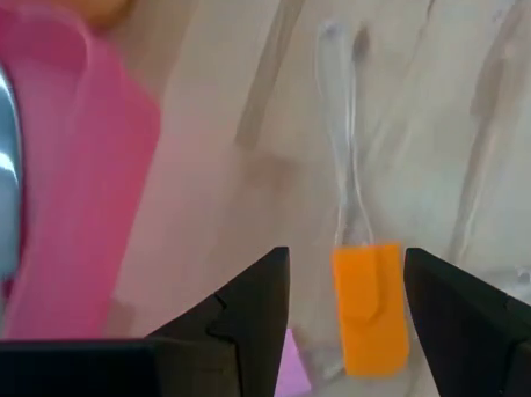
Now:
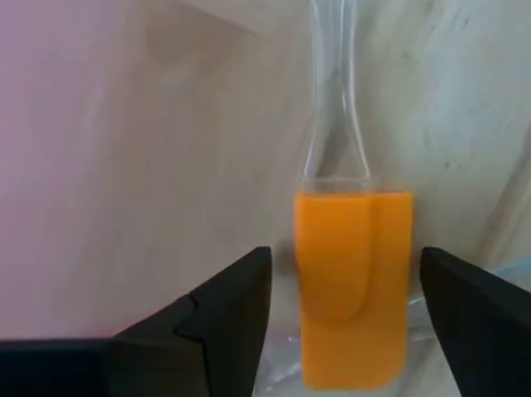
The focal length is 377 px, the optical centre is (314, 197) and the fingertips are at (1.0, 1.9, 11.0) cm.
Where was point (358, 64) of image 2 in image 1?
[361, 171]
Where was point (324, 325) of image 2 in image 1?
[354, 329]
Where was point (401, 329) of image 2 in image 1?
[402, 328]
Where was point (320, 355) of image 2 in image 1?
[353, 350]
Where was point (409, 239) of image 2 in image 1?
[399, 267]
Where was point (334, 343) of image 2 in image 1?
[363, 336]
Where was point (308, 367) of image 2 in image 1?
[348, 359]
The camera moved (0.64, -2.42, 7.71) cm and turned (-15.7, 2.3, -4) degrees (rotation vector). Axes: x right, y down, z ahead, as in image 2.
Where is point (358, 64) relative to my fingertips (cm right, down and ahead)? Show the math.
Match in image 1: (361, 171)
Lens distortion: small
Without the rotation = (361, 171) rotated by (15.7, -2.3, 4) degrees = (353, 66)
Disparity in x = 353 - 358 = -5 px, too small to triangulate
Depth ≈ 9.9 cm
Right of the camera = (x - centre x) × depth / focal length = (358 - 314) × 9.9 / 377 = 1.2 cm
Down from the camera = (y - centre y) × depth / focal length = (64 - 197) × 9.9 / 377 = -3.5 cm
Offset = (right, down, depth) - fingertips = (1.2, -3.5, 9.9) - (1.0, 1.9, 11.0) = (0.2, -5.4, -1.1) cm
Between the fingers? no
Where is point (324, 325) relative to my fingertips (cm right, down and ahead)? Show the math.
Match in image 1: (354, 329)
Lens distortion: small
Without the rotation = (354, 329) rotated by (15.7, -2.3, 4) degrees = (332, 222)
Disparity in y = 222 - 325 = -103 px
Pixels from centre = 222 - 197 = 25 px
Depth = (focal length × move down - pixels from centre × move ahead) / disparity = (377 × (-2.42) - 25 × 7.71) / (-103) = (-912.34 - 192.75) / (-103) = -1105.09 / (-103) = 10.7 cm
Right of the camera = (x - centre x) × depth / focal length = (324 - 314) × 10.7 / 377 = 0.3 cm
Down from the camera = (y - centre y) × depth / focal length = (325 - 197) × 10.7 / 377 = 3.6 cm
Offset = (right, down, depth) - fingertips = (0.3, 3.6, 10.7) - (1.0, 1.9, 11.0) = (-0.7, 1.7, -0.3) cm
Between the fingers? maybe
